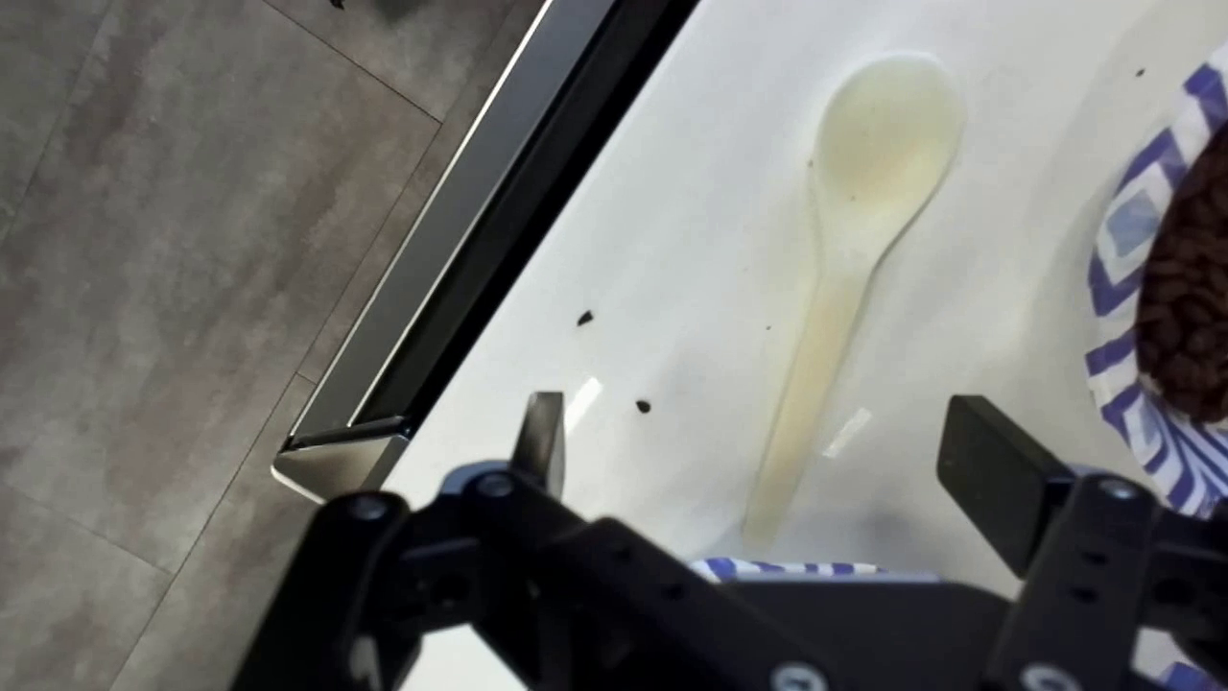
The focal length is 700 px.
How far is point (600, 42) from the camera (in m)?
0.236
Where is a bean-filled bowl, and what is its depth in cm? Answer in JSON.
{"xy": [1174, 399], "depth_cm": 20.1}
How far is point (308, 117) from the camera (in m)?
1.019
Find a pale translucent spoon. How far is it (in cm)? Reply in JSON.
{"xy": [893, 118], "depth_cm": 18.6}
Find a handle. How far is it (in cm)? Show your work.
Location: (841, 289)
Opposite edges: (758, 547), (845, 273)
Size in the image = sqrt((845 - 758)^2 + (547 - 273)^2) = 287 px
Physical size: about 9.1 cm
Distance = focal length * physical size / size in the image = 700 * 9.1 / 287 = 22.2 cm
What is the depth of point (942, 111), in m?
0.186
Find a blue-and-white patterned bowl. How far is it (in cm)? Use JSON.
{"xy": [1178, 447], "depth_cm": 18.5}
